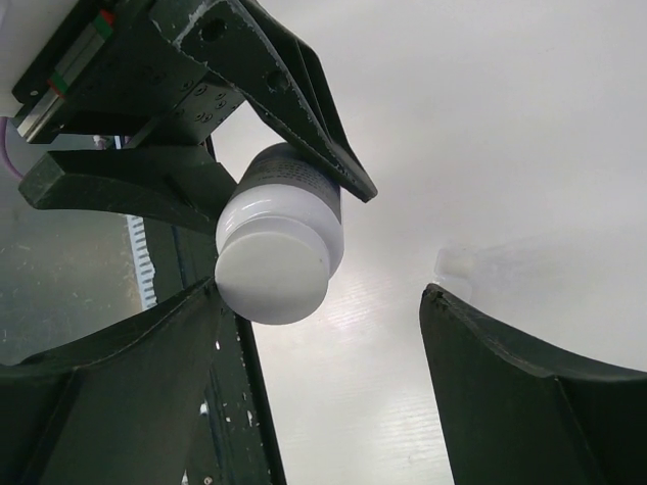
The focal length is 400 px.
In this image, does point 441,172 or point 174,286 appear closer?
point 441,172

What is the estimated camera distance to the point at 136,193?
0.522 ft

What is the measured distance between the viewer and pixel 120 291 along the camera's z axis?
0.531 metres

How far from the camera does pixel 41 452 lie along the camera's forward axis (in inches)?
2.42

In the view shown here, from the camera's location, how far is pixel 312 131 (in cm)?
16.3

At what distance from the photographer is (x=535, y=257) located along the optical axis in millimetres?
399

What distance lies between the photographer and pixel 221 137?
0.518m

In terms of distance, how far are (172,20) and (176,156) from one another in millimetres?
88

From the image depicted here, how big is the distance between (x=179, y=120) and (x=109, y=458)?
0.472 feet

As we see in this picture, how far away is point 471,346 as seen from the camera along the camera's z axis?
96 millimetres

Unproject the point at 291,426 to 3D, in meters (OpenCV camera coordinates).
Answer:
(-0.036, 0.207, 0.450)

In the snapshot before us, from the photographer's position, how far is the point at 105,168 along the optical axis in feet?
0.486

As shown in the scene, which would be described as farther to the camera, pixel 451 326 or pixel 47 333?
pixel 47 333

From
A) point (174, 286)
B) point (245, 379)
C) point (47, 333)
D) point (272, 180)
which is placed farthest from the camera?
point (47, 333)

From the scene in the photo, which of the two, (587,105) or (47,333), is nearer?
(587,105)

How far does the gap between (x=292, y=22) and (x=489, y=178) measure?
1.031ft

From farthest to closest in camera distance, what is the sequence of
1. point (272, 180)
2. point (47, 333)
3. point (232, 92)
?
point (47, 333) > point (232, 92) > point (272, 180)

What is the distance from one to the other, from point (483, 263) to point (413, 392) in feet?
0.502

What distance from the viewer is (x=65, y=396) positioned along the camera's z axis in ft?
0.205

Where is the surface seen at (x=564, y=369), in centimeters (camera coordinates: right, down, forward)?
(4.2, 2.2, 7.0)

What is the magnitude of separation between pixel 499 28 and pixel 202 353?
47.0cm

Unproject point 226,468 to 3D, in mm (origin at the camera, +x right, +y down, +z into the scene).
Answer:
(-113, 262, 462)
